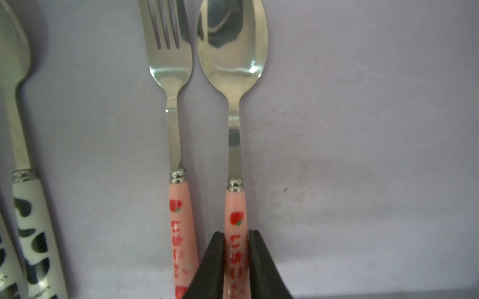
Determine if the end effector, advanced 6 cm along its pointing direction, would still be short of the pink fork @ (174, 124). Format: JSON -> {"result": false}
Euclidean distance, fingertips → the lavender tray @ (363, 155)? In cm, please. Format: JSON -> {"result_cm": 9}
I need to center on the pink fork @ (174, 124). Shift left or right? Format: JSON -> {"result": "left"}
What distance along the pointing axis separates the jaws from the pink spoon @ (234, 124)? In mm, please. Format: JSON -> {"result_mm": 25}
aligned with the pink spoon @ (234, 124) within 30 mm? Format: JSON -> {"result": false}
